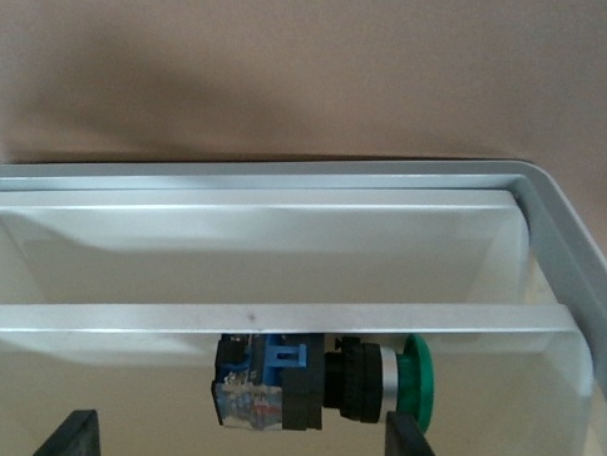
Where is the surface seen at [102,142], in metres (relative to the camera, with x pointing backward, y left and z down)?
(-0.232, 0.098, -0.041)

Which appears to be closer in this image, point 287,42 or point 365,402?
point 365,402

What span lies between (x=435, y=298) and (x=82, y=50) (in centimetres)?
21.6

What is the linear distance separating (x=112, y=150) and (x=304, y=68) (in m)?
0.10

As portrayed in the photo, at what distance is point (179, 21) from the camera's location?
19.3 cm

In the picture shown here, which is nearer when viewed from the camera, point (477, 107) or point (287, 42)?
point (287, 42)

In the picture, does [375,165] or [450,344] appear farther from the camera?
[375,165]

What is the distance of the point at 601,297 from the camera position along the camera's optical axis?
18.3 centimetres

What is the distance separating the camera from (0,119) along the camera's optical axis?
8.75 inches

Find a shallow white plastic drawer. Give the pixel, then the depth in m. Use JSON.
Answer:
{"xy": [246, 250], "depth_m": 0.246}

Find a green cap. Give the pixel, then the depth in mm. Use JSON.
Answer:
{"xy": [415, 382], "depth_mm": 171}

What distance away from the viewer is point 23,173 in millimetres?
224

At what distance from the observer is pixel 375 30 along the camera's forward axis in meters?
0.20

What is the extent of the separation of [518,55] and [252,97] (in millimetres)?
110

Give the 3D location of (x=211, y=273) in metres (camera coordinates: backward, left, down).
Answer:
(-0.258, 0.050, 0.024)

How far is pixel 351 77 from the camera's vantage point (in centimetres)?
21.0

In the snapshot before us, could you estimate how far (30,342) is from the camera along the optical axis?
17.5 cm

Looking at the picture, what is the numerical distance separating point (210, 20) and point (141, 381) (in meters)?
0.15

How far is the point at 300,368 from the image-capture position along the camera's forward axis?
0.555ft
